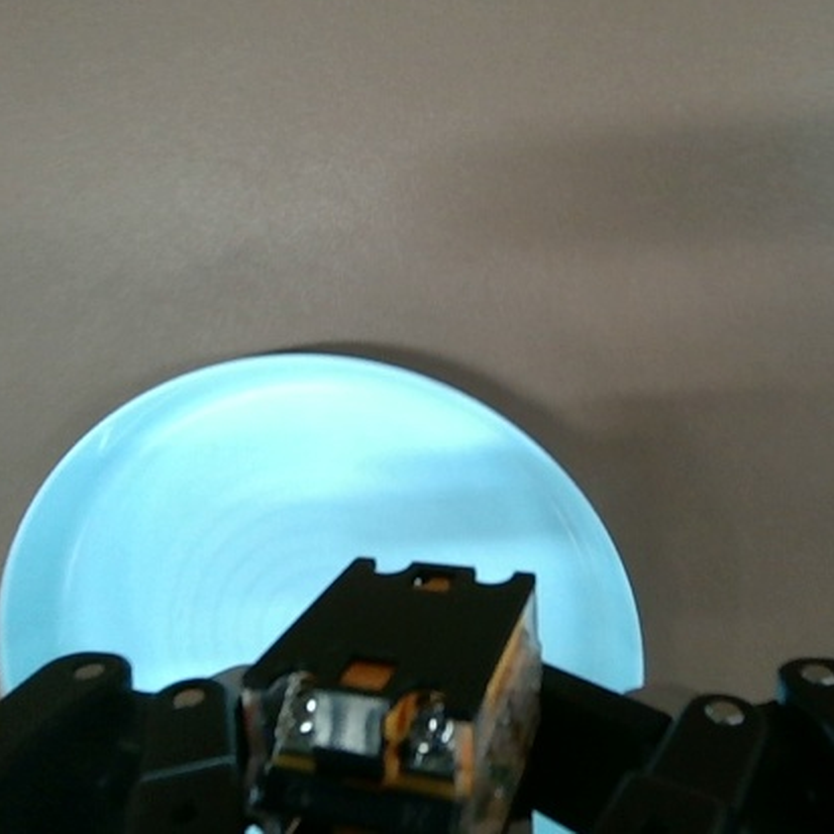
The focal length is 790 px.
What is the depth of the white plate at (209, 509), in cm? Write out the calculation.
Real size ≈ 15.8 cm
Edge pixels: (23, 522), (598, 522)
Size in pixels = 598 - 23 = 575 px
Distance from the camera = focal length · real size / size in pixels = 790 · 15.8 / 575 = 21.7 cm
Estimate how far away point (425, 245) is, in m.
0.216
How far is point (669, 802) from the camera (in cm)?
8.8
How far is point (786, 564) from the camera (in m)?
0.230
